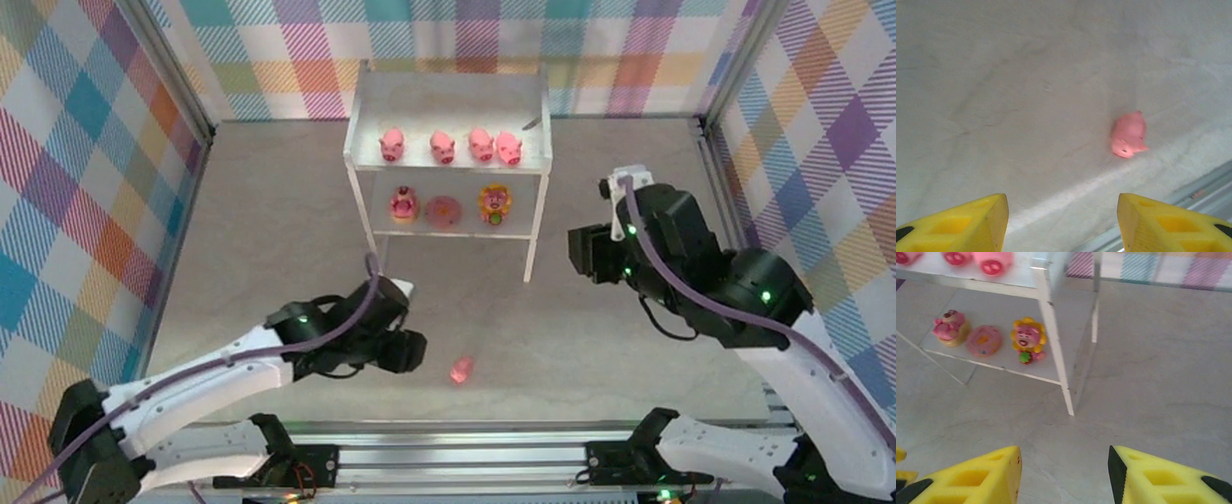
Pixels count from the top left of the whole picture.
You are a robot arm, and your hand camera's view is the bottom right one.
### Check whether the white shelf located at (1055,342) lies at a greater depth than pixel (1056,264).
yes

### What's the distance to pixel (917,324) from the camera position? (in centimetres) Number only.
62.8

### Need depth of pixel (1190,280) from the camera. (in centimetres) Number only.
57.6

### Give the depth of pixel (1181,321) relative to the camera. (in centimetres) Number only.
53.7

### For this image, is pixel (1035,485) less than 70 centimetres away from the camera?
yes

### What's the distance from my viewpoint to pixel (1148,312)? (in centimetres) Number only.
56.0

